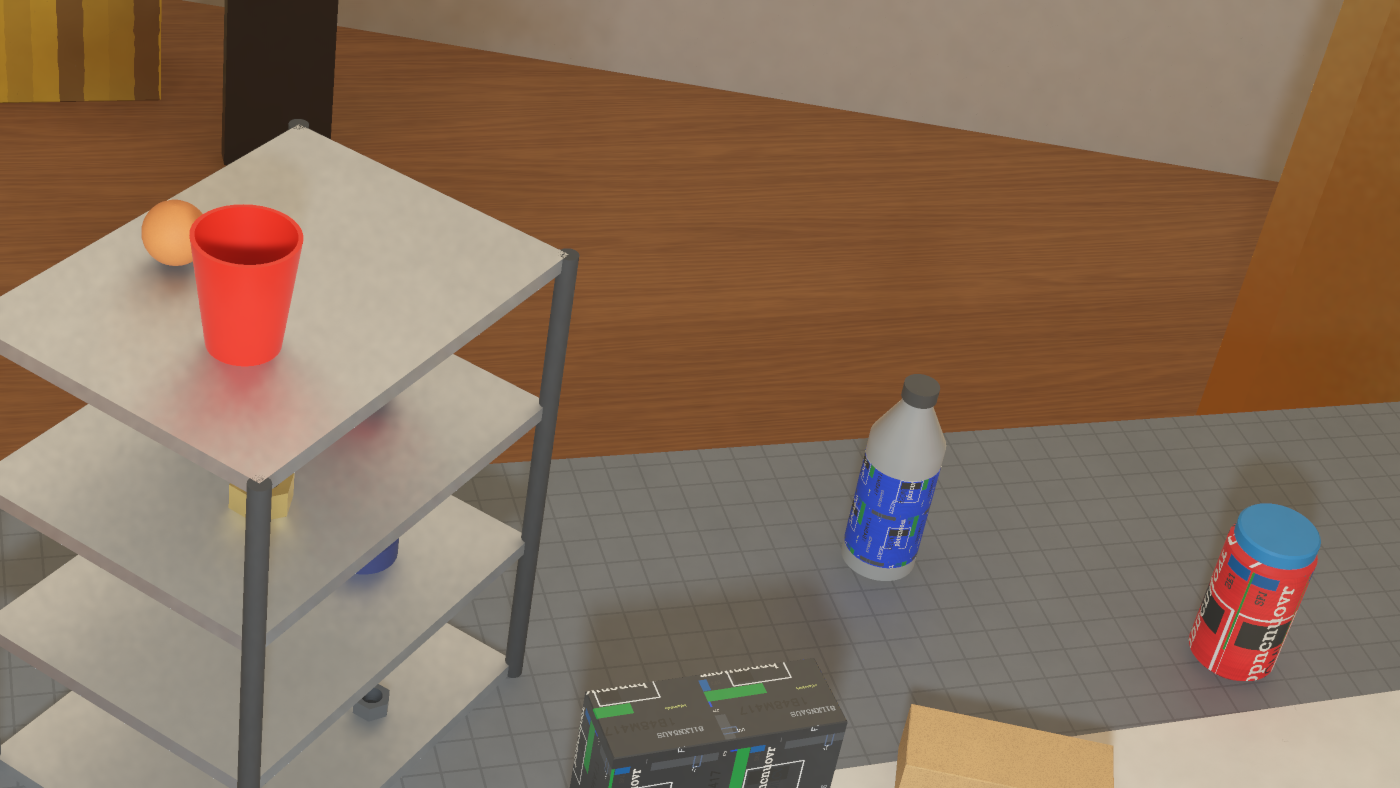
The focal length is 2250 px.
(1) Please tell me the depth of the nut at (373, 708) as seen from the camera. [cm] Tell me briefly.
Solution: 170 cm from the camera.
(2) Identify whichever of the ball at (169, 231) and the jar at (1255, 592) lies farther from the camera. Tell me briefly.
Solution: The jar is the farther one.
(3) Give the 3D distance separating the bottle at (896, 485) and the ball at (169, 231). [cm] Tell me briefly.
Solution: Somewhere around 69 cm.
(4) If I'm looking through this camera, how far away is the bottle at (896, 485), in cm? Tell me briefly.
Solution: Looks like 187 cm.
